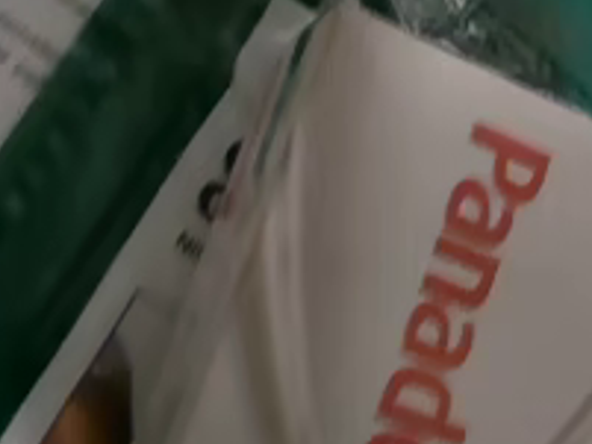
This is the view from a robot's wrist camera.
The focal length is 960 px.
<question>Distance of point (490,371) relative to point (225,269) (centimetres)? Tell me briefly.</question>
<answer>I'd say 3.4 cm.</answer>
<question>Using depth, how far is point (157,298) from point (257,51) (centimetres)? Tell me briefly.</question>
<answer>I get 3.7 cm.</answer>
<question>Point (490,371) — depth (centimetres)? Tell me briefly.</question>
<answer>I'd estimate 11.4 cm.</answer>
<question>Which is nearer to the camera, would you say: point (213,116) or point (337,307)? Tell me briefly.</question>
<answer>Point (337,307) is closer to the camera.</answer>
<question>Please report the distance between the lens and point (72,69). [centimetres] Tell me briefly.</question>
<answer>Estimated at 12.2 cm.</answer>
